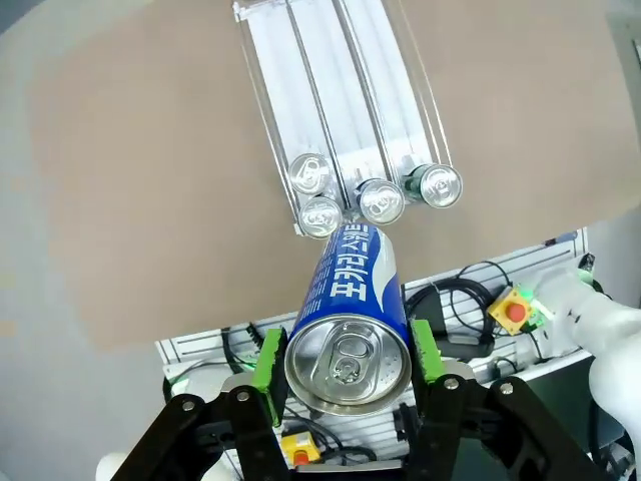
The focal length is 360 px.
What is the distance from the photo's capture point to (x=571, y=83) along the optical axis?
0.50m

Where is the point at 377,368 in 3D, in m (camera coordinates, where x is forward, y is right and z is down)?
(0.131, 0.022, 0.047)

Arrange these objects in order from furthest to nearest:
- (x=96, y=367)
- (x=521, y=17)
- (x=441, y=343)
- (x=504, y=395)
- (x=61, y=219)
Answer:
(x=96, y=367)
(x=441, y=343)
(x=61, y=219)
(x=521, y=17)
(x=504, y=395)

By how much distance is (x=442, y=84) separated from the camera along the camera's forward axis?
51.0cm

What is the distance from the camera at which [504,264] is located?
28.03 inches

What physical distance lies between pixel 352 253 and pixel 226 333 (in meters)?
0.63

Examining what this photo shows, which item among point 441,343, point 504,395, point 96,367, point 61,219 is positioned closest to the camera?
point 504,395

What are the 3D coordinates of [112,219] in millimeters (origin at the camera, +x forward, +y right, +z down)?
(568, -366, -44)

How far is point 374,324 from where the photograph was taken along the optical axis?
0.424 ft

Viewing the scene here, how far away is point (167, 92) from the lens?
20.52 inches

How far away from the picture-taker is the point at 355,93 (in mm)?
512

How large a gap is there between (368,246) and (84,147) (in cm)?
59.5

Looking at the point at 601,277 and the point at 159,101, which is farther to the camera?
the point at 601,277

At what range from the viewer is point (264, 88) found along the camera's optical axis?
0.52 metres

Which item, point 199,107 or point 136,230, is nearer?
point 199,107

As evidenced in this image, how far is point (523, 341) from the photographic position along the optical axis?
0.73 m

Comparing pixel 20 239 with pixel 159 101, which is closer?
pixel 159 101

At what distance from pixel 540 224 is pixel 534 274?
8.45 inches

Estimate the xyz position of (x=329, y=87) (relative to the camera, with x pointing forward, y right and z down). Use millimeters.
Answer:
(512, 14, -236)

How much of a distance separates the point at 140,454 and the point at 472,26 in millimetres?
656

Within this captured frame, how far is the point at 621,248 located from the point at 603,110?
1.17 meters

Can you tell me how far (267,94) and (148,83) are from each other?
0.21 m

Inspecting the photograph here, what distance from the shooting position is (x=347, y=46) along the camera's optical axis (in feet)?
1.63
